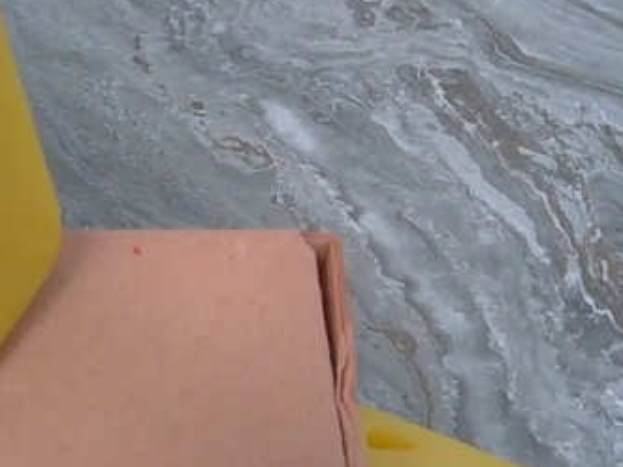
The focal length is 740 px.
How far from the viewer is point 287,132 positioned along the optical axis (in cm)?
26.5

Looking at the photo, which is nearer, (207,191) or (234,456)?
(234,456)

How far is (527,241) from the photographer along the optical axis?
24.6cm

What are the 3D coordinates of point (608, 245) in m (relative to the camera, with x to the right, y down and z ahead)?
(0.101, 0.004, 0.252)

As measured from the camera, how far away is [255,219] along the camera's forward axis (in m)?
0.229

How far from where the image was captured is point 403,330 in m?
0.209

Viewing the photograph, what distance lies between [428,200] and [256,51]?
0.336ft

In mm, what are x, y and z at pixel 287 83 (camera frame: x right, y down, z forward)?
(-10, -59, 288)

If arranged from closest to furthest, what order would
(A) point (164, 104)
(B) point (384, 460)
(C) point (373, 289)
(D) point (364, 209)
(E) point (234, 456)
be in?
(E) point (234, 456)
(B) point (384, 460)
(C) point (373, 289)
(D) point (364, 209)
(A) point (164, 104)

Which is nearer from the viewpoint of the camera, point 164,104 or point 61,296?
point 61,296

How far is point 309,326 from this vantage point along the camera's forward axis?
0.200ft

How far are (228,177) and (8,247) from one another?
0.185 m

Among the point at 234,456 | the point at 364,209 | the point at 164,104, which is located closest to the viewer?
the point at 234,456

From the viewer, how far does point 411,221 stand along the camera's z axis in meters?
0.242

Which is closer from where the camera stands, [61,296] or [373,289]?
[61,296]

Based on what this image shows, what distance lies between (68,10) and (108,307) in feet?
0.886

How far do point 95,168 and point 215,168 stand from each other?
0.039 m

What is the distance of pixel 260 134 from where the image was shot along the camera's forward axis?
261 mm

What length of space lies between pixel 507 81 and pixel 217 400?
0.292 m

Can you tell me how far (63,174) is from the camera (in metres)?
0.228

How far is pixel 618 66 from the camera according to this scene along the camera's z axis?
0.351 m

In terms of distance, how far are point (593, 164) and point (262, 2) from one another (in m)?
0.162

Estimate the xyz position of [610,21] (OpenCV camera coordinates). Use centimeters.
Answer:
(16.1, -11.4, 38.9)
